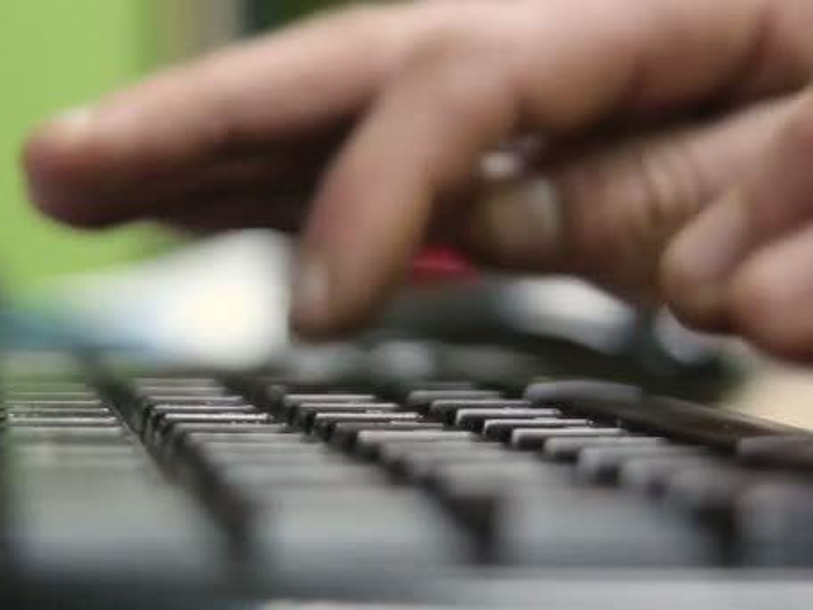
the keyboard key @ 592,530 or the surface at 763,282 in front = the keyboard key @ 592,530
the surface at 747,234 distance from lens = 0.247 meters
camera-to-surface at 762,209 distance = 0.243 meters
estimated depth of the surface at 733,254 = 0.251 meters
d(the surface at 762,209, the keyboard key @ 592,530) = 0.076 meters
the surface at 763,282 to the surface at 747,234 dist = 0.014 meters
